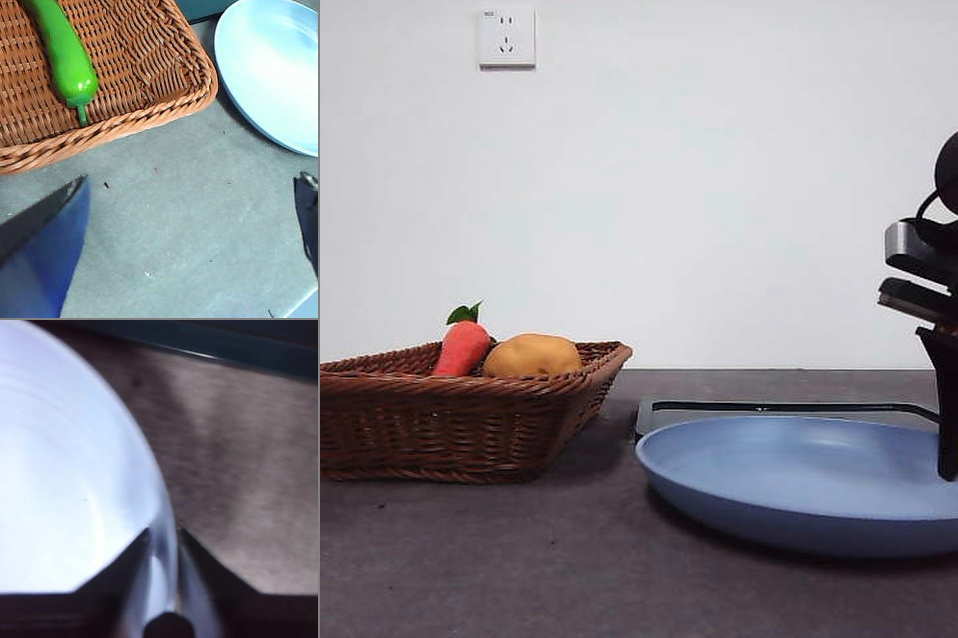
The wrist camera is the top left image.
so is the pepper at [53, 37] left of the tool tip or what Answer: Yes.
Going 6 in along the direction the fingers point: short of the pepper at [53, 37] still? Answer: Yes.
